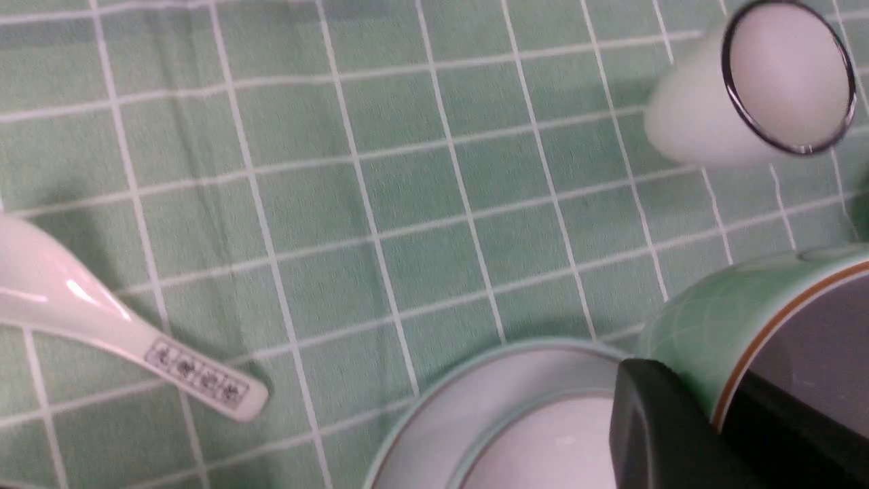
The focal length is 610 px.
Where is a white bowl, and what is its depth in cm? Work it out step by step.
Pixel: (538, 371)
Edge pixels: (372, 464), (613, 349)
Span in pixels = √((613 − 372)² + (464 − 349)²) = 267 px
Actual span ≈ 12.0 cm
Distance = focal length × actual span ÷ span in pixels = 610 × 12.0 ÷ 267 = 27.4 cm
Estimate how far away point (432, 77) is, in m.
0.290
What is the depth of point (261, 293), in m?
0.252
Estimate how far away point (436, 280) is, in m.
0.280
